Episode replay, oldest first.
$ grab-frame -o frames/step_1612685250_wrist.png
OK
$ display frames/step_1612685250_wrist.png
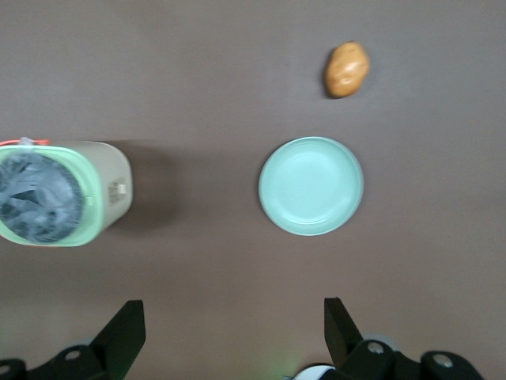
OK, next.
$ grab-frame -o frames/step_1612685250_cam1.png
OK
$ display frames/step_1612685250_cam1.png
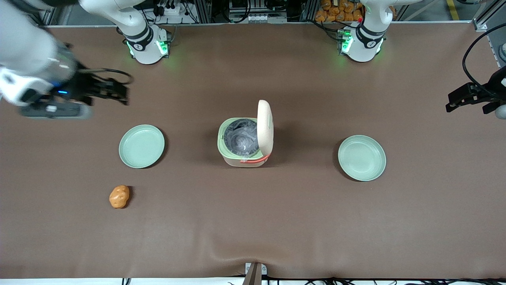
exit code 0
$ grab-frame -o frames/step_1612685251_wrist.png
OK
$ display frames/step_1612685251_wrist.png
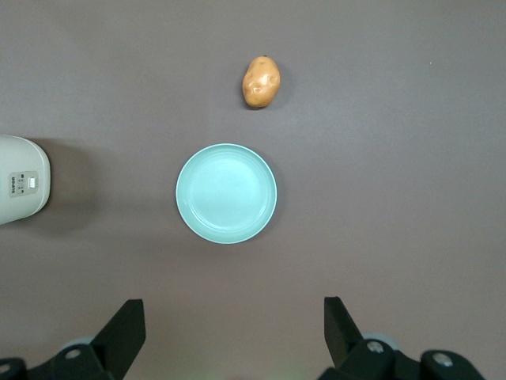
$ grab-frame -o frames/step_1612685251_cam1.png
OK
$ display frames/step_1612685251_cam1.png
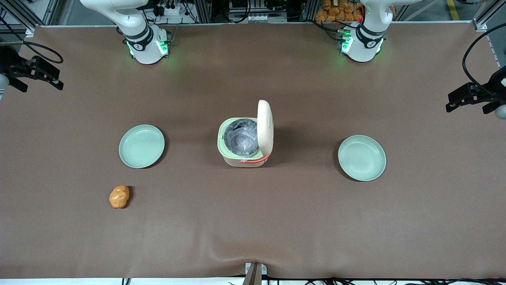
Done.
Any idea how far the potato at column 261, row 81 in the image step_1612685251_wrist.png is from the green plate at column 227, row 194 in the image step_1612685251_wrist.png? That's roughly 8.9 in.
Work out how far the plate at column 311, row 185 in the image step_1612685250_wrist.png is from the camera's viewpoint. Approximately 24.0 in.
